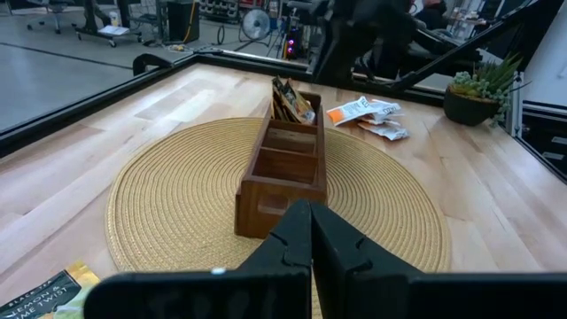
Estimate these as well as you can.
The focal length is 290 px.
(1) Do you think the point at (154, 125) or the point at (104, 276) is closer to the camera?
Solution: the point at (104, 276)
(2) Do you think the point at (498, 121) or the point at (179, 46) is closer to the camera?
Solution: the point at (498, 121)
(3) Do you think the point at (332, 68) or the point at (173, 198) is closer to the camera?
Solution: the point at (173, 198)
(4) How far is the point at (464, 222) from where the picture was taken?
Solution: 321 millimetres
